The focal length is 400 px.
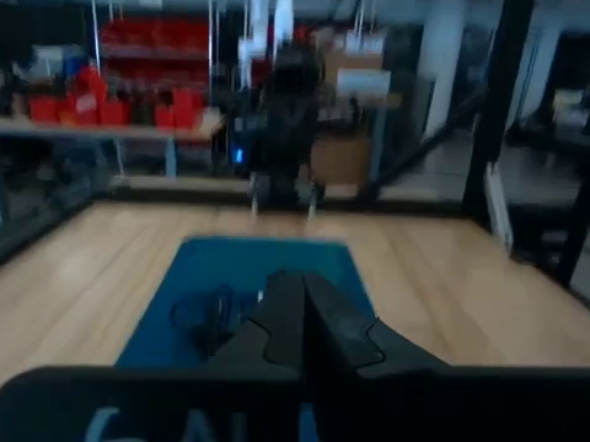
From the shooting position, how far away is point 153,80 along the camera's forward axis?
369.1 centimetres

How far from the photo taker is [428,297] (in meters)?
0.492

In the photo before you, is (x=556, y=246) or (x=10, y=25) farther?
(x=10, y=25)

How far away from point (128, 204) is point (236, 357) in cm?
75.1

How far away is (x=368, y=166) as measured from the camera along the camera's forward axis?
2.545 meters

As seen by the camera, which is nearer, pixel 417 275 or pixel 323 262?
pixel 323 262

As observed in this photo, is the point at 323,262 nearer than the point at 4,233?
Yes

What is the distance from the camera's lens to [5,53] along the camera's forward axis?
3767 mm

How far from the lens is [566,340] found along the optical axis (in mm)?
432

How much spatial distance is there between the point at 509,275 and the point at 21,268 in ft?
2.140

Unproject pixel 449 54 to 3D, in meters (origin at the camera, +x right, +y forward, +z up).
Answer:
(1.547, 4.116, 1.680)

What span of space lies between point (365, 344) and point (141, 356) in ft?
0.926

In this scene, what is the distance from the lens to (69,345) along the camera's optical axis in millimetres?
353

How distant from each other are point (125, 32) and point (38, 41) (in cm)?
104.4

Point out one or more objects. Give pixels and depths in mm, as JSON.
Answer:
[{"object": "broad bar", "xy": [121, 399], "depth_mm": 33}]

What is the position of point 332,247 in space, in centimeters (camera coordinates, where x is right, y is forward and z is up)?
(4.2, 45.8, -3.0)

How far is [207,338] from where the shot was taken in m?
0.358

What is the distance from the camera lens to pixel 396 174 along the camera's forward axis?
0.754 metres
